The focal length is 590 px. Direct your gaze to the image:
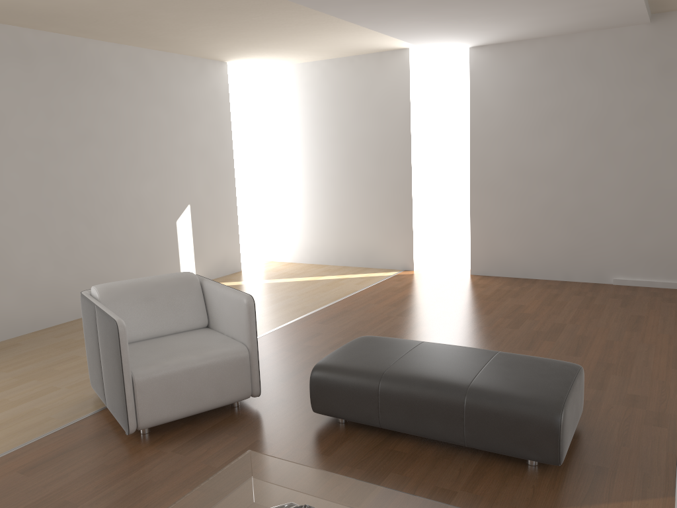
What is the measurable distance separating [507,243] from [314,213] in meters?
2.54

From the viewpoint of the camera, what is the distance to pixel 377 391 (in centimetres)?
290

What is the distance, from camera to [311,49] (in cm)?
655

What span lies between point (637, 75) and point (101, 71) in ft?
16.8

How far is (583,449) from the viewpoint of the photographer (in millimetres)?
2774

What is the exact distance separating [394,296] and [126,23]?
11.4 ft

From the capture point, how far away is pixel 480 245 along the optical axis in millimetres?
6648

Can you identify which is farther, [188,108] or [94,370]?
[188,108]

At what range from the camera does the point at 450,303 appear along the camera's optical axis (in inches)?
218

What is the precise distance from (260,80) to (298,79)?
605 millimetres

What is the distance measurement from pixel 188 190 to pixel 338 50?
234 centimetres

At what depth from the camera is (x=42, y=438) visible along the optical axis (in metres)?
3.12

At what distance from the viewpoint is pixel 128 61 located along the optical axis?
19.3 feet

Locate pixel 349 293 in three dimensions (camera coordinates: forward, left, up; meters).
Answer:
(6.10, -0.11, -0.41)

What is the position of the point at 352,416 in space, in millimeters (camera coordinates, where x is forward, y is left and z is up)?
(3001, -69, -831)

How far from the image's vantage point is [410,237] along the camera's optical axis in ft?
23.2

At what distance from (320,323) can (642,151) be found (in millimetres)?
3542

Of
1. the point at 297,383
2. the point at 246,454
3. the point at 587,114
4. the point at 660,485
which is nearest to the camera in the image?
the point at 246,454

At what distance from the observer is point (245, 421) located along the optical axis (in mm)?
3218

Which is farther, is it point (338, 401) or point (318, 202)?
point (318, 202)

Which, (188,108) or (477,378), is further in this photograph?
(188,108)

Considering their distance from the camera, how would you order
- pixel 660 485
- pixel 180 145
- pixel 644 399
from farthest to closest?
1. pixel 180 145
2. pixel 644 399
3. pixel 660 485

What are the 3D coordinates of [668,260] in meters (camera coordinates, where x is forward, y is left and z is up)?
(5.72, -3.22, -0.06)
